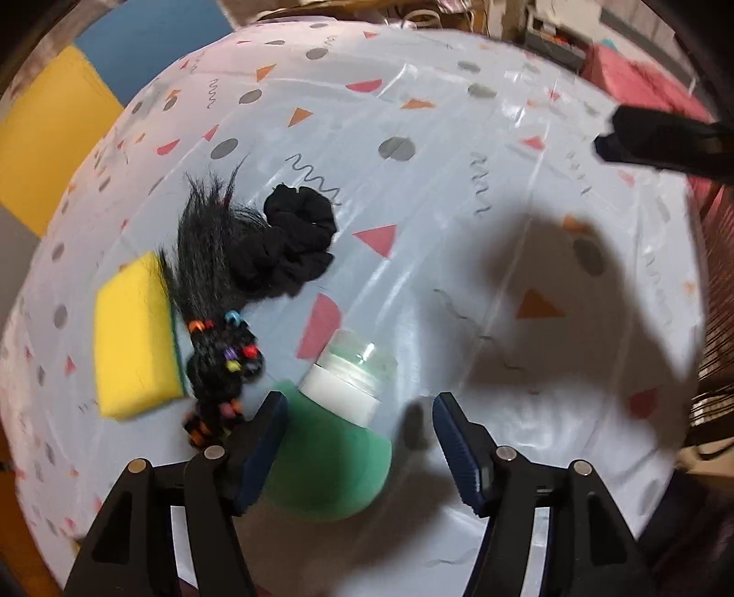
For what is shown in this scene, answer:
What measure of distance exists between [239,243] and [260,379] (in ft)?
0.25

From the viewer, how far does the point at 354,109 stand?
21.3cm

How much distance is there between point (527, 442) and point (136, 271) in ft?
0.87

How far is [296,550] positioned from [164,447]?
0.11 metres

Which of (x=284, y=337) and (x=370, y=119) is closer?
(x=284, y=337)

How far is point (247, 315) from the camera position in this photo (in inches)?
6.37

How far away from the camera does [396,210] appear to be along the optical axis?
175 mm

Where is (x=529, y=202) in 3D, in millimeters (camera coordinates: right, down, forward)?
(126, -88, 169)

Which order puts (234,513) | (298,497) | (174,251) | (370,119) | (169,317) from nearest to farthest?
1. (234,513)
2. (298,497)
3. (169,317)
4. (174,251)
5. (370,119)

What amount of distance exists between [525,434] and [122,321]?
10.01 inches

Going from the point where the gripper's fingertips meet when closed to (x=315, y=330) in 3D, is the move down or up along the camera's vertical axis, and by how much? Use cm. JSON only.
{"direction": "up", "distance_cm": 2.9}

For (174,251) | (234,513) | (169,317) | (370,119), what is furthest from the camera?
(370,119)

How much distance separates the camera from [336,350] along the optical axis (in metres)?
0.12

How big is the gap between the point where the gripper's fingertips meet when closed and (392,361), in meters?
0.03

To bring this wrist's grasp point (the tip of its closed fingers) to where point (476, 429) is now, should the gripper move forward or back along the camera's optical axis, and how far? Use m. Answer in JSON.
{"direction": "back", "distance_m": 0.043}

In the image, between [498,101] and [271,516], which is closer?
[271,516]

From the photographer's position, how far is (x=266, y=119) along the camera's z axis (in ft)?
0.73

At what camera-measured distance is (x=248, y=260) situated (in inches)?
5.32

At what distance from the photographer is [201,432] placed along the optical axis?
11.7 cm

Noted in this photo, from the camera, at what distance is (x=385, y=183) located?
0.601ft

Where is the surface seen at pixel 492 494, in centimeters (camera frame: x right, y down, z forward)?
(3.6, 4.8, 6.1)

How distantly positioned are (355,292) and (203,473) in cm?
12.2

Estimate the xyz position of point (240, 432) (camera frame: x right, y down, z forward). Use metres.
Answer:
(-0.041, 0.038, 0.085)

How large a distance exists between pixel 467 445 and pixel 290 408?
0.07m

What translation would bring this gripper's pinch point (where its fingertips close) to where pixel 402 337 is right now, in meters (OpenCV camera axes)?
(0.022, -0.026, 0.020)

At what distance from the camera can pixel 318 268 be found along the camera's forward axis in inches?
6.29

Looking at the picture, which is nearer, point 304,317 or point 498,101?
point 304,317
